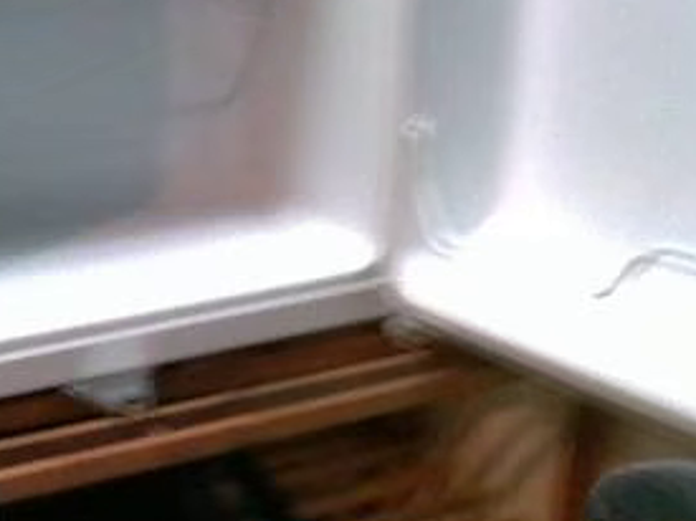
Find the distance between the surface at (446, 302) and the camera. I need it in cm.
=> About 47.9 cm from the camera.
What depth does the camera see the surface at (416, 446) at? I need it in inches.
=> Somewhere near 32.5 in.
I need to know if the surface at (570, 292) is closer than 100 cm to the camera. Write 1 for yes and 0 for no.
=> 1
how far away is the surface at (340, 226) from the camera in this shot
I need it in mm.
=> Approximately 652 mm.
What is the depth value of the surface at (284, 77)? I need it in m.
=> About 0.688 m from the camera.
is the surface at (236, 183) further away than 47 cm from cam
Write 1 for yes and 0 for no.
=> 1
